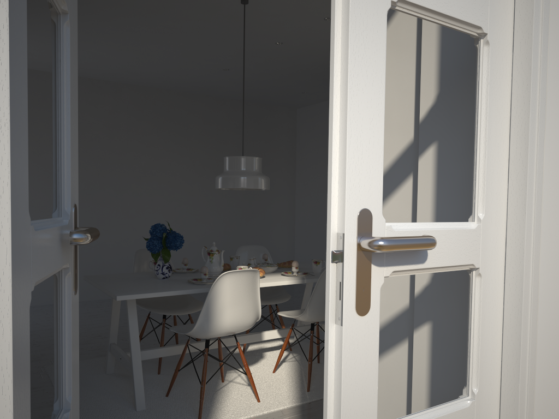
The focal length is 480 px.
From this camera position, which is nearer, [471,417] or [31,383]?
[471,417]

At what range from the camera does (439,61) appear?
4.92 feet

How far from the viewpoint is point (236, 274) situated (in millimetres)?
2550

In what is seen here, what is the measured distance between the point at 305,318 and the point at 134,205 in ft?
11.8

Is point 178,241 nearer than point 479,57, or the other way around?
point 479,57

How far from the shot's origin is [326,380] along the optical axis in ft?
3.21

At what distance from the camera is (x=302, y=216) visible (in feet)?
23.1

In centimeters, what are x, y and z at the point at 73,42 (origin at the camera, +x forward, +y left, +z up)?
(114, 48, 44)

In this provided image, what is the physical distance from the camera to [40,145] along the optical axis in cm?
530

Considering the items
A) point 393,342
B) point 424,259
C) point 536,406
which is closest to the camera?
point 424,259

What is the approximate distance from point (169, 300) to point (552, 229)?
287cm

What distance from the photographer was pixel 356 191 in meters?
0.96

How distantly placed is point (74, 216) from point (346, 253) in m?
0.65

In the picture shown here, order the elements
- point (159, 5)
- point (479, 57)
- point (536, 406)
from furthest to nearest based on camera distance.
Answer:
point (159, 5) → point (536, 406) → point (479, 57)

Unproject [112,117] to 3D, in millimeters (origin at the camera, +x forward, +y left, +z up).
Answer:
(5699, 1971, 1313)

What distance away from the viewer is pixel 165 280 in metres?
3.02

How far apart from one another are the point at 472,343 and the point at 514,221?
33 cm

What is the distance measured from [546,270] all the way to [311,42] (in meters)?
3.47

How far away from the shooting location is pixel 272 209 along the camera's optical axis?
275 inches

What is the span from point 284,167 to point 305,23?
3350mm

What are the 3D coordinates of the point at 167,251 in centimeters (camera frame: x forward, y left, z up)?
(303, 70, -14)

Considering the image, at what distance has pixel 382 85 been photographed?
0.99 metres
